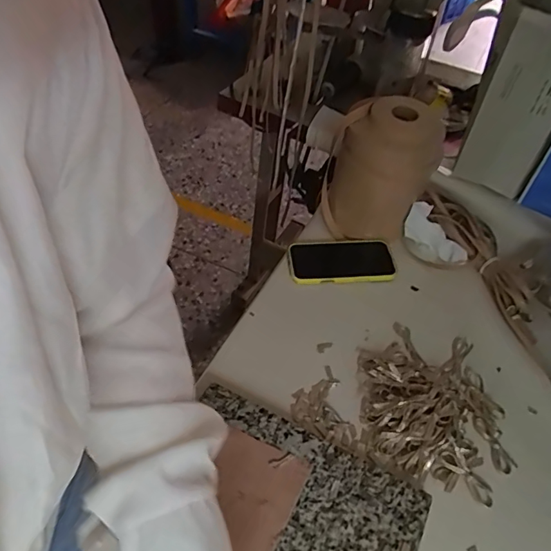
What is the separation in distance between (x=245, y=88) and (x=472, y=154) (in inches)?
19.71

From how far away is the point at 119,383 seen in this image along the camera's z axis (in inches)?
13.11

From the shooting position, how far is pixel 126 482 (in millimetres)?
317

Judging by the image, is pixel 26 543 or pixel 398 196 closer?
pixel 26 543

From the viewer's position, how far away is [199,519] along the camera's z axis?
317mm

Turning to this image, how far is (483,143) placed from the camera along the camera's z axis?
1.00 m

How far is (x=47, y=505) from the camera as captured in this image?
10.32 inches

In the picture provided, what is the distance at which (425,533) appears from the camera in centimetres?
52.3

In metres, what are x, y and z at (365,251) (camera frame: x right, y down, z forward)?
(0.148, -0.039, 0.807)

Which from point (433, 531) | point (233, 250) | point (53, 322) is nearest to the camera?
point (53, 322)

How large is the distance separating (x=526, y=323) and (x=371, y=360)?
24.3cm

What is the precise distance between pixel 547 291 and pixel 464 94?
19.65 inches

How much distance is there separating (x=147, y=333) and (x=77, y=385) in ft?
0.25

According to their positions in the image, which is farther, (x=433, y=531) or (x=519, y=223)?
(x=519, y=223)

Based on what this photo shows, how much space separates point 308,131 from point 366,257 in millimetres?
343

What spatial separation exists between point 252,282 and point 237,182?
2.278ft

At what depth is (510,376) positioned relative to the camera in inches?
26.29

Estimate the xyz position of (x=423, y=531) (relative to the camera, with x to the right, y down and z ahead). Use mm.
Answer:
(153, 263, 508)

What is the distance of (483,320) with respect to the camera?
73.5 cm

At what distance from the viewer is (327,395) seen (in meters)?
0.63

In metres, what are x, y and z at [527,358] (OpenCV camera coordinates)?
(0.355, 0.116, 0.695)

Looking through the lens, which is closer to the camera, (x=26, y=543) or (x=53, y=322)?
(x=53, y=322)

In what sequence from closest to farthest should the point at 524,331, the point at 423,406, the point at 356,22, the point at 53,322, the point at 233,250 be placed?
the point at 53,322
the point at 423,406
the point at 524,331
the point at 356,22
the point at 233,250
